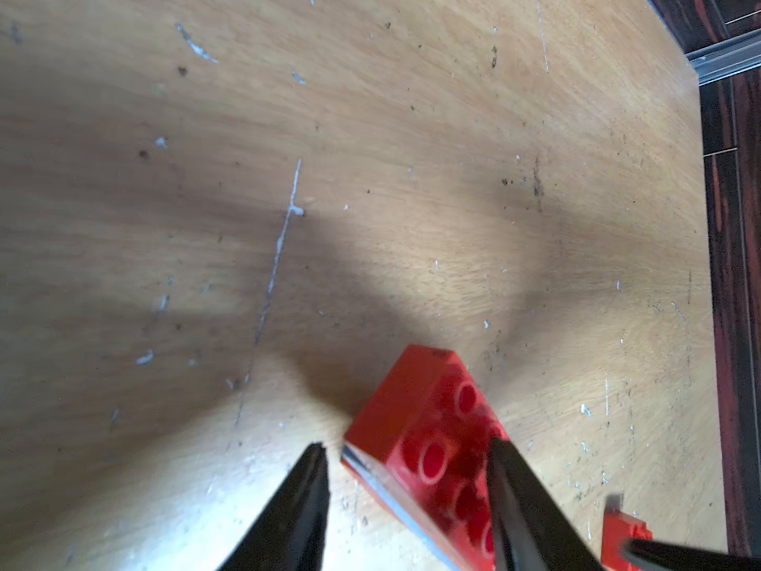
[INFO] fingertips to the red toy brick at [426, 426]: 1.0 cm.
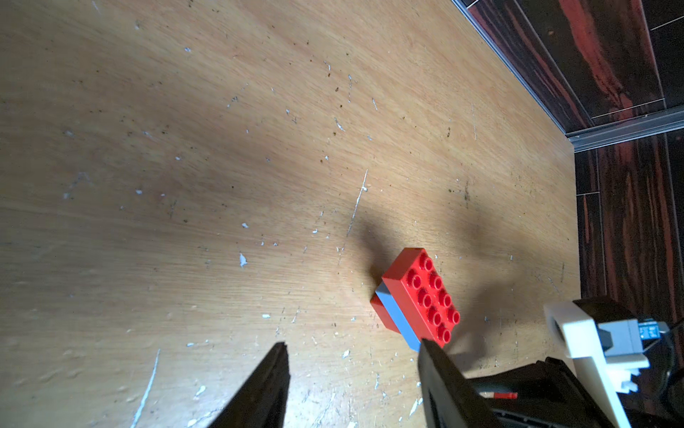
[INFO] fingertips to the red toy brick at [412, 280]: 7.6 cm.
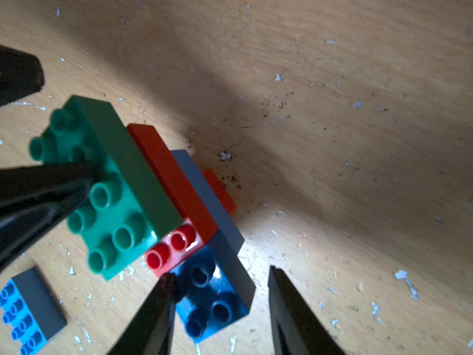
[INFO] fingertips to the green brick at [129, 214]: 4.7 cm.
